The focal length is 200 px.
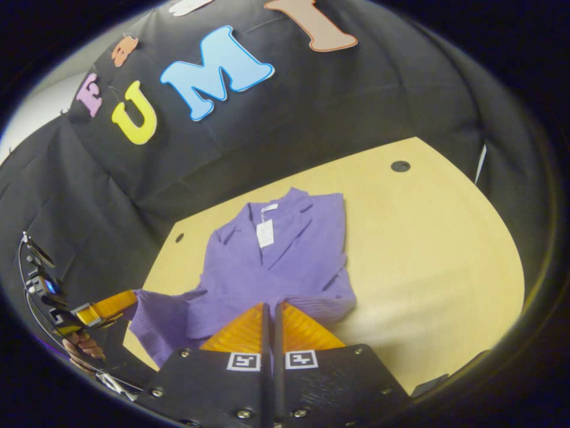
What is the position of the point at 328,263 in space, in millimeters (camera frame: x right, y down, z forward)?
(77, 97, 318)

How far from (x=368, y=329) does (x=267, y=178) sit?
0.608m

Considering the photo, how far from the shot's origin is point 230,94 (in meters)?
0.457

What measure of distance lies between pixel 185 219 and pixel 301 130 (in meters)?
0.687

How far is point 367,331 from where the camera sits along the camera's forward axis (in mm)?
214

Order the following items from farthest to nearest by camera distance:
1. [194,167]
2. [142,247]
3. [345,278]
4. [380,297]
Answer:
[142,247] → [194,167] → [345,278] → [380,297]

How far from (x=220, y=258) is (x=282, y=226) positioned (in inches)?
7.44

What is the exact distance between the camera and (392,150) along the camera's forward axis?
51.4cm

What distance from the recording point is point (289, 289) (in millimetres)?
312

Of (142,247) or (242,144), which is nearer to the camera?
(242,144)

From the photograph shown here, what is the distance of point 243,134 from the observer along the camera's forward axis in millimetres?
562

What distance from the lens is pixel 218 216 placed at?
0.679m

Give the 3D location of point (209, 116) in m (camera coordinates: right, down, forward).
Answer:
(-0.242, -0.373, 0.520)

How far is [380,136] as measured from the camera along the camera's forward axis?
0.513 m

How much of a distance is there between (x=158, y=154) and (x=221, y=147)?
322 mm

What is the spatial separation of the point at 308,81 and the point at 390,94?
25.4 cm

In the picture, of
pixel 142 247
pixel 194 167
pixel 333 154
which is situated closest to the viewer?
pixel 333 154

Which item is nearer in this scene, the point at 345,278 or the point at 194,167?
the point at 345,278

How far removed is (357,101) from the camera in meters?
0.437

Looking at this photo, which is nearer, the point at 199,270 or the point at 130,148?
the point at 199,270

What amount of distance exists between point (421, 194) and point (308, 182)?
34.0 cm

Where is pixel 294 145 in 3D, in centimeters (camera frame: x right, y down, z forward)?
(3.5, -25.0, 57.7)

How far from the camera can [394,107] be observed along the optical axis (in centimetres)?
42.5
